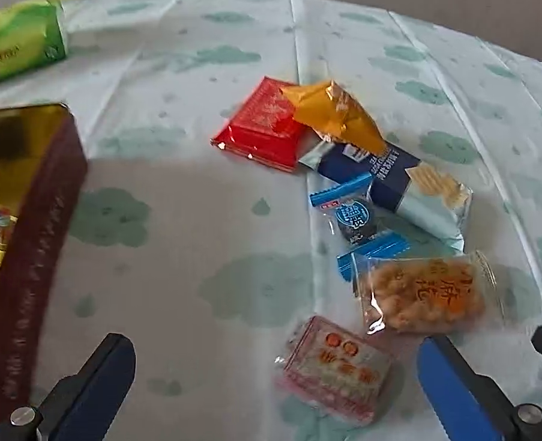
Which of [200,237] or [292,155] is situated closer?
[200,237]

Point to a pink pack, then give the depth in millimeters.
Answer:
[331,371], 148 millimeters

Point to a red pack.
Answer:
[265, 124]

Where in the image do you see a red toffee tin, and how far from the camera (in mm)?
(40, 259), 170 mm

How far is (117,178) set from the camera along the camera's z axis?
238mm

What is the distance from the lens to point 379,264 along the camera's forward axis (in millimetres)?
187

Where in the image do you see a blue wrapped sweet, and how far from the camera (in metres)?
(355, 220), 0.209 metres

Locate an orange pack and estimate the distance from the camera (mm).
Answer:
(334,112), 242 mm

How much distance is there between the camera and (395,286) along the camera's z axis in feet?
0.594

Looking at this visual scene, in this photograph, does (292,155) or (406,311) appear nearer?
(406,311)

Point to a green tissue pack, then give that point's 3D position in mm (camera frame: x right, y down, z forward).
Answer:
(10, 43), at (-283, -195, 295)

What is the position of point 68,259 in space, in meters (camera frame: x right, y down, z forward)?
(-0.119, 0.022, 0.195)

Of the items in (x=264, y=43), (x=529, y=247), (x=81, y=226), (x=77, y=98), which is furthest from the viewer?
(x=264, y=43)

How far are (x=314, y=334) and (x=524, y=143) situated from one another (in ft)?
1.115

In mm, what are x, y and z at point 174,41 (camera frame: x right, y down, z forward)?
(-109, -203, 376)

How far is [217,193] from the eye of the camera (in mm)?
237

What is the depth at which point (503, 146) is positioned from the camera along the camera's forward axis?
0.318 meters

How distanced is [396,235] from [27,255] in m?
0.200

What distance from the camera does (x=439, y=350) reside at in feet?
0.318

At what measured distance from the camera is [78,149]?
22.0cm

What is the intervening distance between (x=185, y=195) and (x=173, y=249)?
41mm

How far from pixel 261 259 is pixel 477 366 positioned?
0.462 ft

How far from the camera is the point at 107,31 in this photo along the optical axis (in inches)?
15.41
